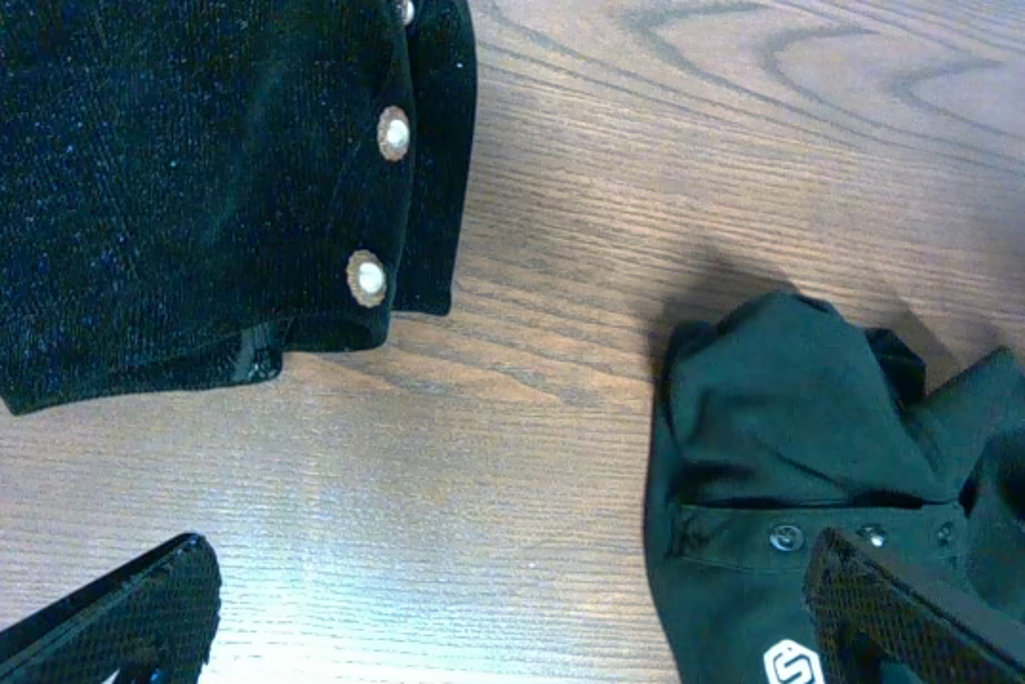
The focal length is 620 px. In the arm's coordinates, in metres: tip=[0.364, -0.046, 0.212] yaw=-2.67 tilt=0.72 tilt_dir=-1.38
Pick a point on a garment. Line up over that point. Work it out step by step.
Garment: at (180, 164)
Going straight down, the gripper lands at: (390, 510)
Gap right in the picture ≈ -0.101 m
Gap up in the picture ≈ 0.145 m
Picture right, in the arm's axes = (cos(yaw), sin(yaw)) = (cos(-2.67), sin(-2.67)) = (-0.891, -0.454)
Picture up, in the arm's axes = (-sin(yaw), cos(yaw)) = (0.454, -0.891)
Move = gap right * picture right + gap up * picture up = -0.101 * (-0.891, -0.454) + 0.145 * (0.454, -0.891) = (0.156, -0.083) m
Target = tip + move = (0.364, -0.046) + (0.156, -0.083) = (0.520, -0.129) m
Length of the move = sqrt(0.156^2 + (-0.083)^2) = 0.177 m
Lined up before moving (within 0.02 m)? 0.177 >= 0.02, so no
